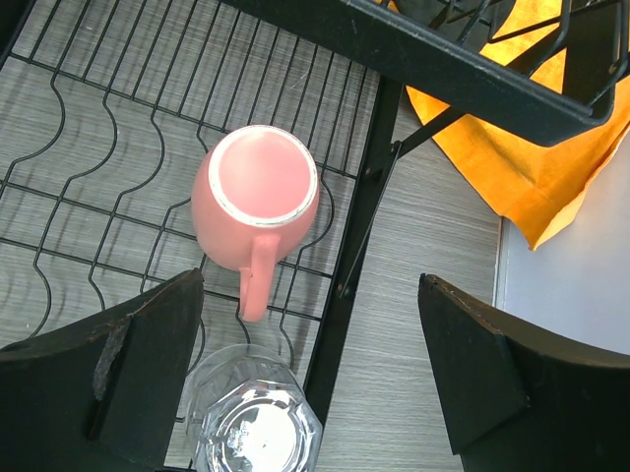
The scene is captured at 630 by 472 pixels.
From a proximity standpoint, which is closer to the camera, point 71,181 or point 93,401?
point 93,401

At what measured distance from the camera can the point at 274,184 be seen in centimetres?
20.4

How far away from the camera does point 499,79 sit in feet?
0.315

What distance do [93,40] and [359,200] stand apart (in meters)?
0.247

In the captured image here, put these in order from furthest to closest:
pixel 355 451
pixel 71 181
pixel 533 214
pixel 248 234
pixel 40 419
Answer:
pixel 533 214
pixel 355 451
pixel 71 181
pixel 248 234
pixel 40 419

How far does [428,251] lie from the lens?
36.9 centimetres

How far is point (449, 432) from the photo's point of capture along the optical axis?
11.5 centimetres

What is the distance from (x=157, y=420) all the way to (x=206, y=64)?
0.299 meters

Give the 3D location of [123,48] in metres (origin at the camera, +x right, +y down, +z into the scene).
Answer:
(-0.154, -0.149, 0.304)

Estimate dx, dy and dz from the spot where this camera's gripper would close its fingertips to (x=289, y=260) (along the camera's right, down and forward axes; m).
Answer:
(-0.020, 0.002, 0.176)

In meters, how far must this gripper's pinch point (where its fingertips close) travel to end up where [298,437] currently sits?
0.104

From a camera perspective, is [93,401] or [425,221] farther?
[425,221]

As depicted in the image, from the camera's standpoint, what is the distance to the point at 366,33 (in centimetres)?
8.9

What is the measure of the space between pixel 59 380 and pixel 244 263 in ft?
0.563

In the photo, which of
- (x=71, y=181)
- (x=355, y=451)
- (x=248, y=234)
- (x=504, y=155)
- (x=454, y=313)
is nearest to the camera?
(x=454, y=313)

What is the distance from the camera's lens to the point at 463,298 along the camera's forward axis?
113mm

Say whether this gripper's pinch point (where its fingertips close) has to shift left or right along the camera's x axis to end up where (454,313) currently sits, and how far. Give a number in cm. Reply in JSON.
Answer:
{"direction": "right", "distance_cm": 4.3}

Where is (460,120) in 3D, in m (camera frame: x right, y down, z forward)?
(0.137, -0.110, 0.367)

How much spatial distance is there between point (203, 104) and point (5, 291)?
0.655 ft

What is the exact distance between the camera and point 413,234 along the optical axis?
36.7 centimetres

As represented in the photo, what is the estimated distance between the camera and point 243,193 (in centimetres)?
20.0

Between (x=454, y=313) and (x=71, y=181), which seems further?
(x=71, y=181)

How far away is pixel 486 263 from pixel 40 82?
41.7cm

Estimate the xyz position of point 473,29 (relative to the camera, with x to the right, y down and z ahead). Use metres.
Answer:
(0.117, -0.154, 0.284)

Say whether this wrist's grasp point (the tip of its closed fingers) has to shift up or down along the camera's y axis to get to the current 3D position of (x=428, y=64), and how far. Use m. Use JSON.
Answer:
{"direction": "up", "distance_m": 0.060}

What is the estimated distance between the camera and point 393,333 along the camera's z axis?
1.137ft

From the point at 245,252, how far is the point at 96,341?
142mm
